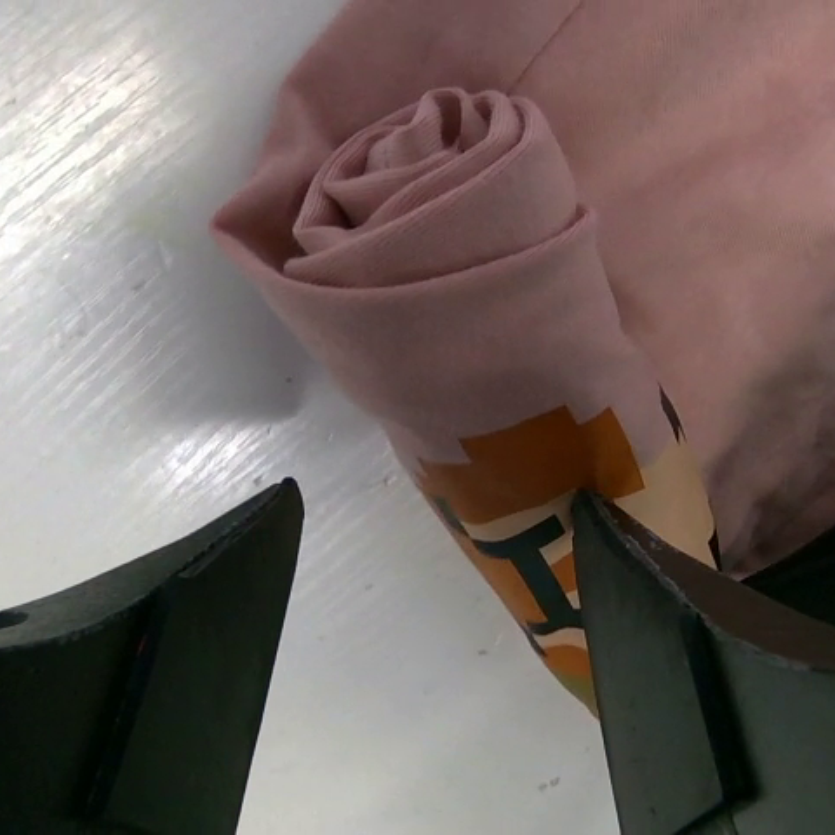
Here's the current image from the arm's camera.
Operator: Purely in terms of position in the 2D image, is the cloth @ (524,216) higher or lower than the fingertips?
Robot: higher
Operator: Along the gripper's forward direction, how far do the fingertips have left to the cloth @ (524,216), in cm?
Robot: approx. 2.2 cm
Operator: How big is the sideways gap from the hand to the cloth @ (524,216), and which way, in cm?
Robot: right 1.6 cm
